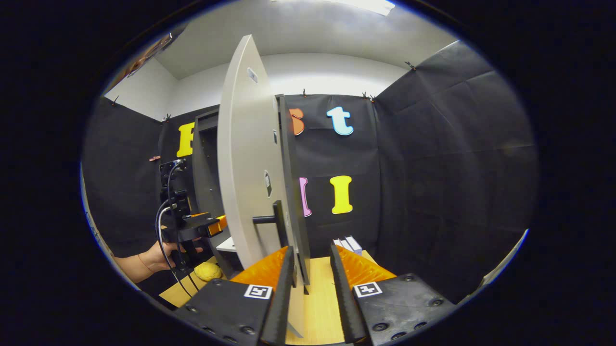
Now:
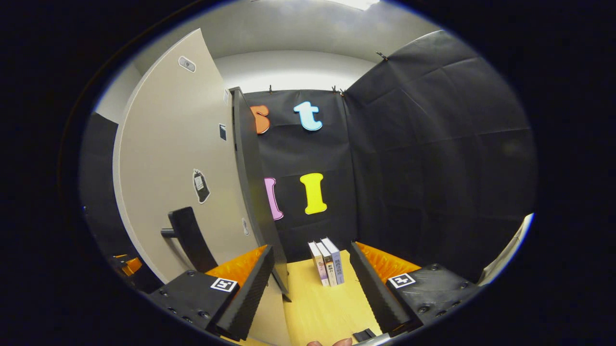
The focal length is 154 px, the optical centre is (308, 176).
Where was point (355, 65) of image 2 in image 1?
[382, 70]
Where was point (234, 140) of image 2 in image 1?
[281, 144]
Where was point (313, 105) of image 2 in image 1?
[344, 110]
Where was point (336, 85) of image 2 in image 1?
[366, 91]
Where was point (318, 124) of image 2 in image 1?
[350, 129]
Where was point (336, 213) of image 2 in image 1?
[360, 215]
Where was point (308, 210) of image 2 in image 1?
[335, 210]
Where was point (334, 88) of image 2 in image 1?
[364, 94]
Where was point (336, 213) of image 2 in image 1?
[361, 215]
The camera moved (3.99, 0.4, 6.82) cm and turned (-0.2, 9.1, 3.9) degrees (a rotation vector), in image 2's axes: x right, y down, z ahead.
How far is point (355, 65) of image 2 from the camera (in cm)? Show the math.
Same point in image 1: (382, 70)
Lens distortion: too large to triangulate
Depth ≈ 145.2 cm
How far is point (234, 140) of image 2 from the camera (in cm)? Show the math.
Same point in image 1: (281, 144)
Lens distortion: too large to triangulate
Depth ≈ 40.3 cm
